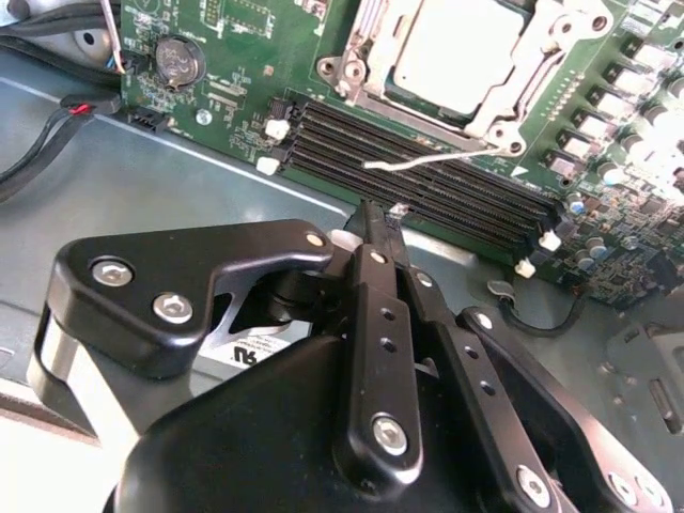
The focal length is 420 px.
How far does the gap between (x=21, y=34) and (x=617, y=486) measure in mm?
299

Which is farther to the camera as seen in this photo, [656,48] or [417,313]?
[656,48]

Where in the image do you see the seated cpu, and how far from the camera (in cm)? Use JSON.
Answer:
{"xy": [454, 48], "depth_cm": 16.9}

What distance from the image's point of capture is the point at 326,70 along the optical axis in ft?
0.629

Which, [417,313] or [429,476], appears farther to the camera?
[417,313]

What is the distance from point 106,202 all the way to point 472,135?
163mm

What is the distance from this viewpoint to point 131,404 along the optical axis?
0.064m

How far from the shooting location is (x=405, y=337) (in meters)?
0.088

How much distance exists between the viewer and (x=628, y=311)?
244 millimetres

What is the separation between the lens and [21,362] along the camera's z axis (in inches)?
4.67

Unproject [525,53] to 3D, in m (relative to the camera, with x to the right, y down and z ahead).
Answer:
(0.074, -0.080, 0.167)

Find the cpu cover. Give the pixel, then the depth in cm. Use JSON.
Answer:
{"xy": [512, 102], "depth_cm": 18.0}

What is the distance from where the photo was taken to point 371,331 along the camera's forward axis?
83 millimetres

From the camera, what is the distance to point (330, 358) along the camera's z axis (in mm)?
82

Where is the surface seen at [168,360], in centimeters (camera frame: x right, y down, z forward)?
(-2.8, 1.7, 6.8)

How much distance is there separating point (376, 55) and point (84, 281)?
151mm

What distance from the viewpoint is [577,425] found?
88mm

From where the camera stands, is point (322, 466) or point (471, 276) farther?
point (471, 276)

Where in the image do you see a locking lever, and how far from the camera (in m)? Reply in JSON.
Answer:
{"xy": [428, 160], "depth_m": 0.207}

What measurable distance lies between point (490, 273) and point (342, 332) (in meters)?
0.166
